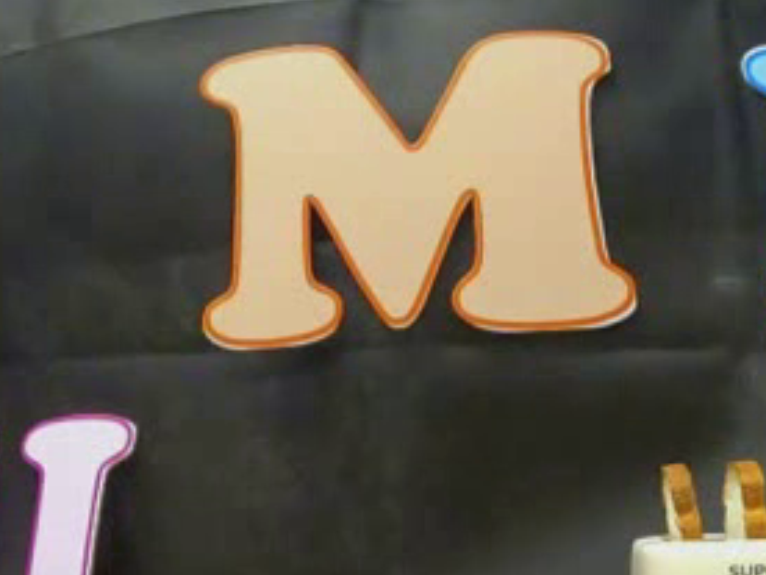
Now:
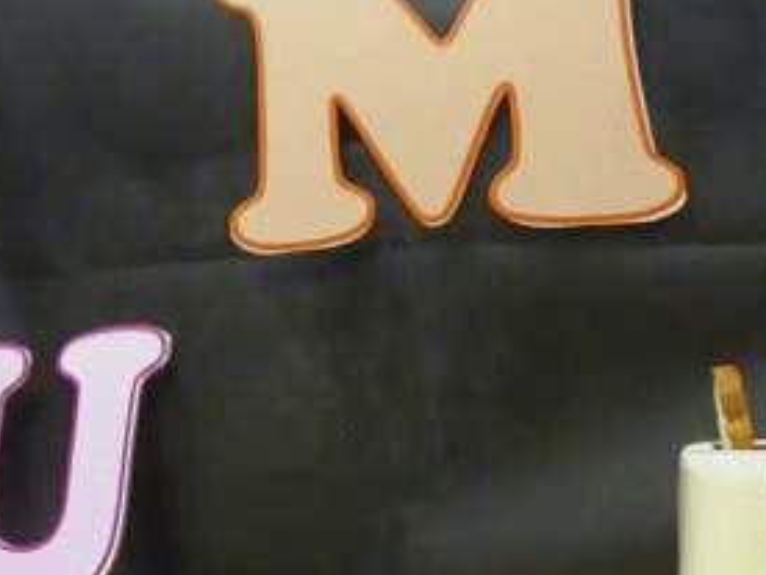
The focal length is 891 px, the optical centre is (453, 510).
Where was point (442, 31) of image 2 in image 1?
[413, 136]
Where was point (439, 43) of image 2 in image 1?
[410, 147]
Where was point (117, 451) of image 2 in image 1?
[80, 537]
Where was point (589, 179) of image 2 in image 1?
[546, 284]
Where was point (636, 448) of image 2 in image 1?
[583, 547]
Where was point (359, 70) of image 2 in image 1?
[332, 172]
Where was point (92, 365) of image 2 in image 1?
[57, 452]
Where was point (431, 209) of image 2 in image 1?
[396, 312]
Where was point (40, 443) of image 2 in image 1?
[1, 526]
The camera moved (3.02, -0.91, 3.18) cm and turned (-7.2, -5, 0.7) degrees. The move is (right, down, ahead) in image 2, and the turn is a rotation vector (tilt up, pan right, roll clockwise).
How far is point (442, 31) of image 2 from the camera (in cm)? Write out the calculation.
Match in image 1: (413, 136)
Lens distortion: too large to triangulate
Depth by eye ≈ 69.5 cm
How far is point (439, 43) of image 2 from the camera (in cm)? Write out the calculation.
Match in image 1: (410, 147)
Lens distortion: too large to triangulate
Depth by eye ≈ 69.1 cm
